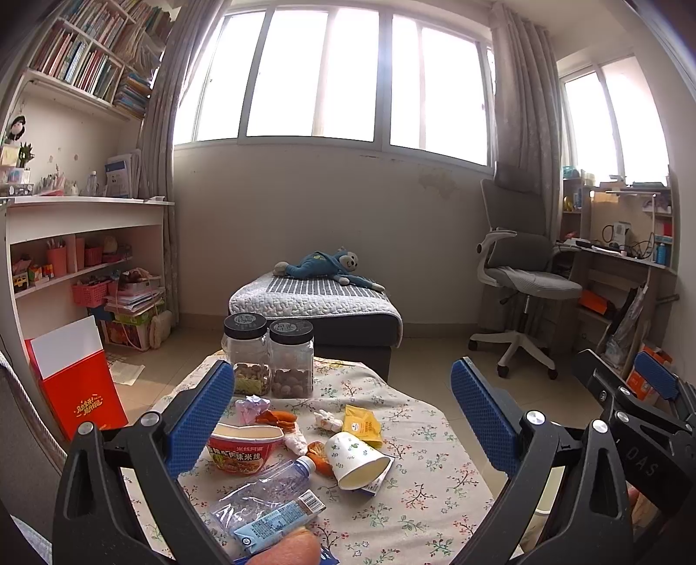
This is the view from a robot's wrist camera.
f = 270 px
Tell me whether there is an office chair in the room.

Yes, there is.

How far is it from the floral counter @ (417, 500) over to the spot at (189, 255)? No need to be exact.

Around 60 in

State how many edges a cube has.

Twelve edges.

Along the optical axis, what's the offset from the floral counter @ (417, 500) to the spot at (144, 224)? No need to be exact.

Around 28 in

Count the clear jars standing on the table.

There are two clear jars on the table.

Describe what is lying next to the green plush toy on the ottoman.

The plush toy on the ottoman is blue, not green, and nothing else is clearly lying next to it.

